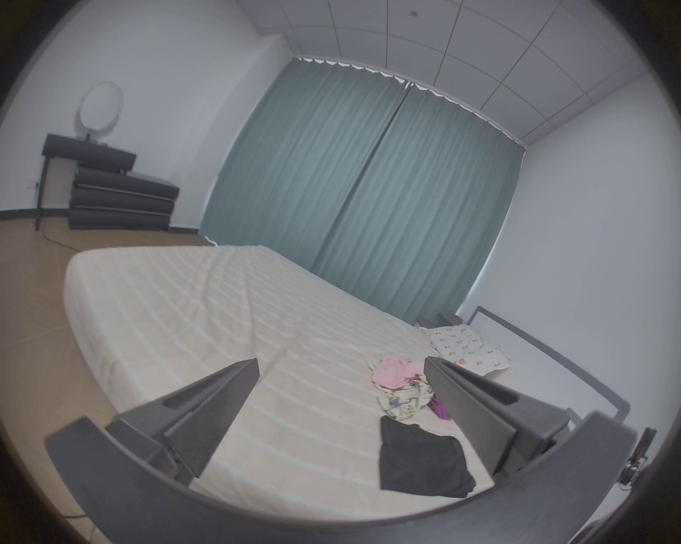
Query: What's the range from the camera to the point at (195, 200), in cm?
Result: 186.3 cm.
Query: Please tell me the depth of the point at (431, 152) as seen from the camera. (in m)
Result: 1.604 m.
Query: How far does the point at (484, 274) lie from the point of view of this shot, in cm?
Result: 158.2 cm.
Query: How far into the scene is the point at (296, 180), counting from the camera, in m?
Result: 1.856 m.
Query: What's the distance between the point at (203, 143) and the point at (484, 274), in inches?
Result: 133.4 in.
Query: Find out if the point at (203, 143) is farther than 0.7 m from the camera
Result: Yes.
